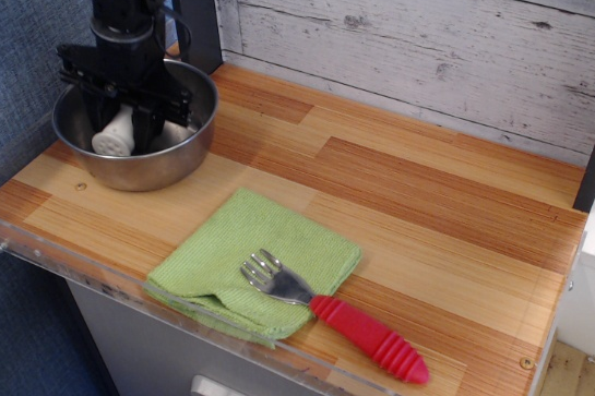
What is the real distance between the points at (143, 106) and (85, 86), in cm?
4.4
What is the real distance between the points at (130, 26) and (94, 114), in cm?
9.8
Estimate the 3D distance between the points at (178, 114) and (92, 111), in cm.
6.7
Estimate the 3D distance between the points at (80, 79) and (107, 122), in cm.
4.4
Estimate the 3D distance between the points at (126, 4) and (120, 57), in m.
0.04
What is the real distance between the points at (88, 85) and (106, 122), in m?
0.04
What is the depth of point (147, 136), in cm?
49.7
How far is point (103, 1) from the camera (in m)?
0.42
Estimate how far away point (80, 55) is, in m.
0.47
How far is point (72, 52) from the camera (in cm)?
47.4
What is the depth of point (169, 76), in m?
0.48
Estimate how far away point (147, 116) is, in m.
0.48
